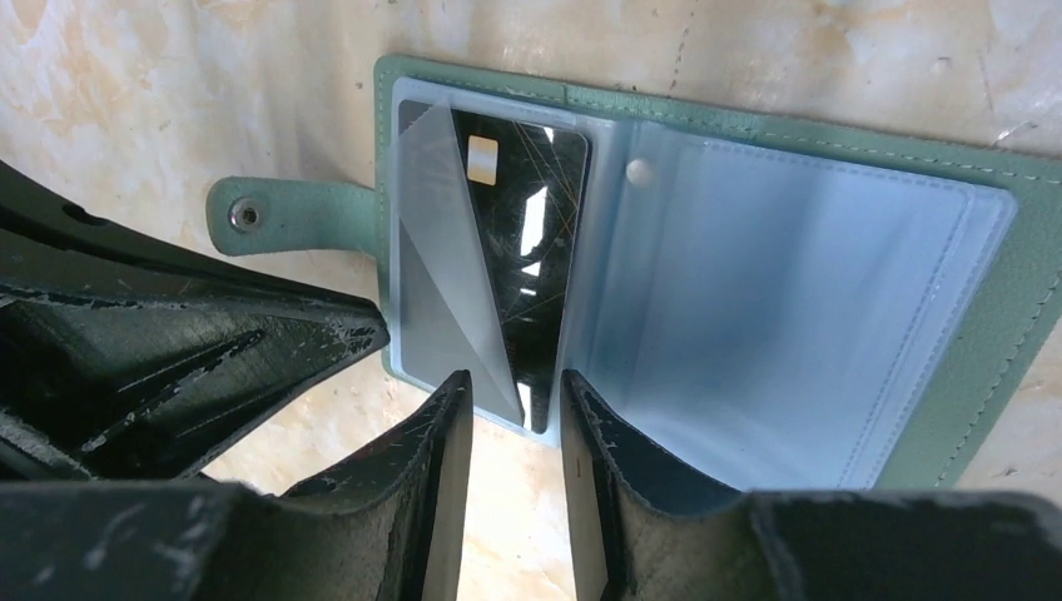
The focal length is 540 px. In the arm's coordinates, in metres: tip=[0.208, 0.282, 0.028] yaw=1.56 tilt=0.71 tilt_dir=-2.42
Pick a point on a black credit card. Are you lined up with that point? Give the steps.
Black credit card: at (520, 239)
Spot straight below the gripper: (523, 373)
Offset right in the image ≈ 0.000 m
Offset up in the image ≈ 0.039 m
Image right, in the arm's axes = (cos(yaw), sin(yaw)) = (cos(1.56), sin(1.56)) = (0.011, 1.000)
Image up, in the arm's axes = (-sin(yaw), cos(yaw)) = (-1.000, 0.011)
Move = offset right · image right + offset up · image up = 0.000 · (0.011, 1.000) + 0.039 · (-1.000, 0.011) = (-0.039, 0.000) m
New position = tip + move = (0.208, 0.282) + (-0.039, 0.000) = (0.169, 0.282) m
Length of the move = √((-0.039)² + 0.000²) = 0.039 m
Lined up (within 0.02 m)? 0.039 ≥ 0.02, so no
